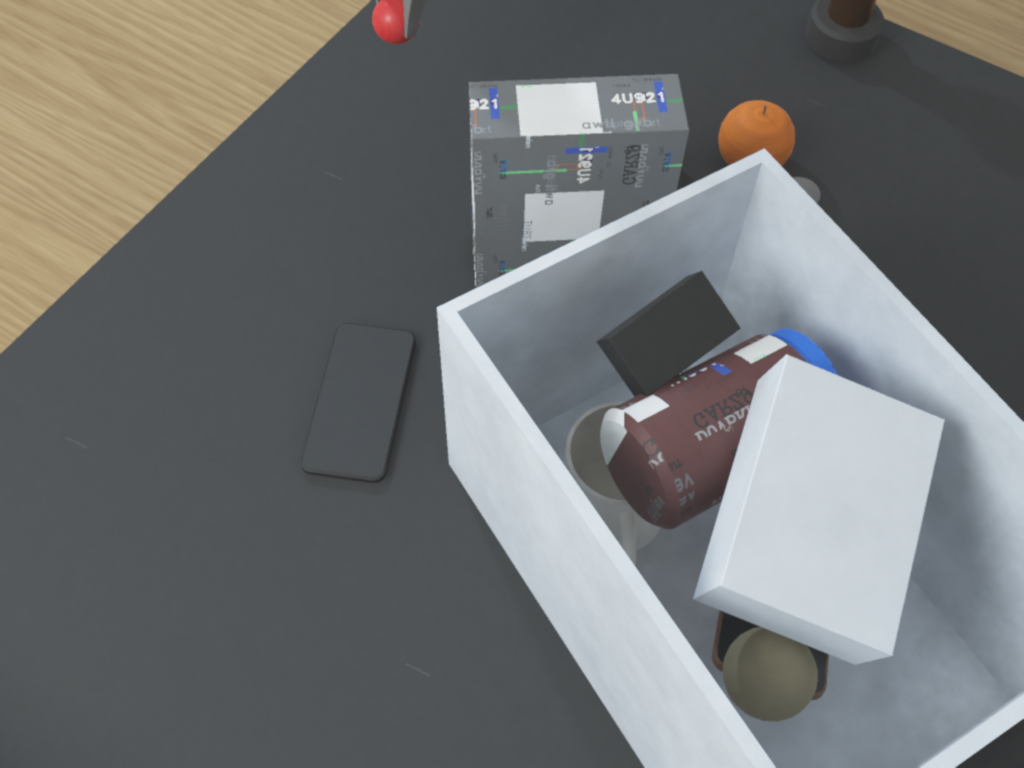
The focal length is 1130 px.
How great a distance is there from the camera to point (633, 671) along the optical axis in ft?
2.281

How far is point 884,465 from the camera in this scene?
26.56 inches

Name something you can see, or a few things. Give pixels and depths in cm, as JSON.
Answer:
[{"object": "box", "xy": [668, 334], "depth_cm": 73.9}]

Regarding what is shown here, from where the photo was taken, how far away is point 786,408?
67.6 cm

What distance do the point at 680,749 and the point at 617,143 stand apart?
0.421 meters

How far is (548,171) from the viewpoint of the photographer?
846mm

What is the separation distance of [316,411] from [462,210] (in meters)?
0.243

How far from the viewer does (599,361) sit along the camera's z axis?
885mm

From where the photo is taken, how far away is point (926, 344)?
70.9 cm

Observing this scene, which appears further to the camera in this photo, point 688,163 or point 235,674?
point 688,163

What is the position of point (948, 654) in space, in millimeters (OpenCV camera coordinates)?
(318, 197, 826)

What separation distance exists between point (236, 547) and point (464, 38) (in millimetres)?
575

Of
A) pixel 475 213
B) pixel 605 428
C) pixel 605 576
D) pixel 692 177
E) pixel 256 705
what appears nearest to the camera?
pixel 605 576

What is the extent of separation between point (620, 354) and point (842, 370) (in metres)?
0.182

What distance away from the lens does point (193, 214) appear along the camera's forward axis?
102.7 cm

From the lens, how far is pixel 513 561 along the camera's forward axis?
0.857 m

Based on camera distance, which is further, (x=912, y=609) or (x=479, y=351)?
(x=912, y=609)

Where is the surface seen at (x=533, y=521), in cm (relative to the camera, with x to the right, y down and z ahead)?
(1.4, 9.0, 74.5)
